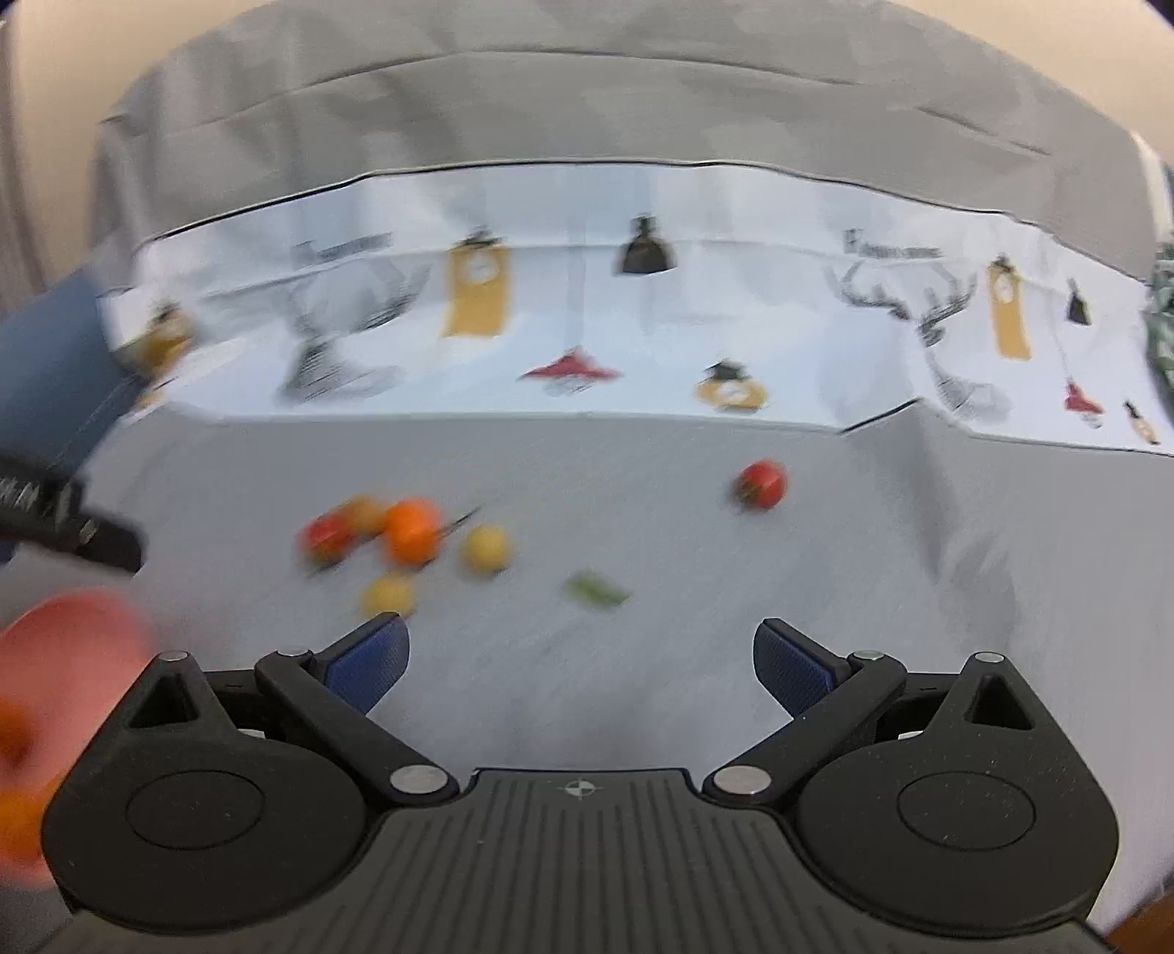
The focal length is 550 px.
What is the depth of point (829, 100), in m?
0.456
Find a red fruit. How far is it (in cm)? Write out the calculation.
Position in the image: (760, 488)
Edges: (737, 480), (786, 488)
Span in pixels = √((786 - 737)² + (488 - 480)²) = 50 px
Actual span ≈ 3.3 cm
Distance = focal length · actual span / span in pixels = 550 · 3.3 / 50 = 36.3 cm
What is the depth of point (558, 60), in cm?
43.4
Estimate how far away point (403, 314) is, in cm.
52.9
